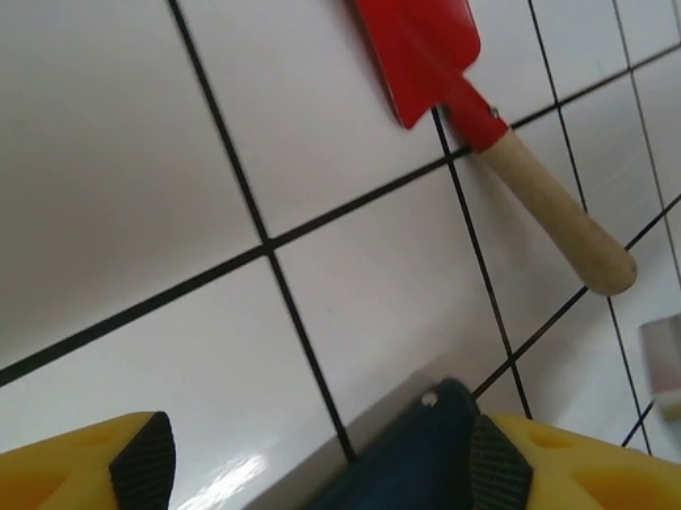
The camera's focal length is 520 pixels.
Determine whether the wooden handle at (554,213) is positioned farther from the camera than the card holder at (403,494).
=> yes
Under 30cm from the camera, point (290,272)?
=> yes
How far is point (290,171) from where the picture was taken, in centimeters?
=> About 17.6cm from the camera.
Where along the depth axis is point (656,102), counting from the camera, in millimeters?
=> Its depth is about 368mm.
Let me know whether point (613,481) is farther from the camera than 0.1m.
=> no
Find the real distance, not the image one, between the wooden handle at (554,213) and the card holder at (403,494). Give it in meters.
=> 0.131m
